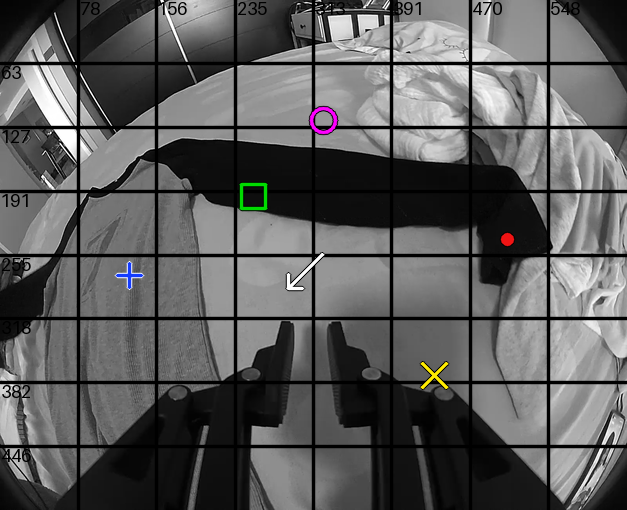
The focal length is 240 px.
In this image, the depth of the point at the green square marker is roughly 221 millimetres.
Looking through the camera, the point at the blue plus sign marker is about 222 millimetres away.
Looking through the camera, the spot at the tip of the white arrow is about 187 millimetres away.
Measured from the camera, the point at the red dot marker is 134 millimetres away.
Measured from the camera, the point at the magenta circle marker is 286 millimetres away.
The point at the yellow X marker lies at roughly 141 millimetres from the camera.
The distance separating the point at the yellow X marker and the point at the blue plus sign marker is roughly 310 millimetres.
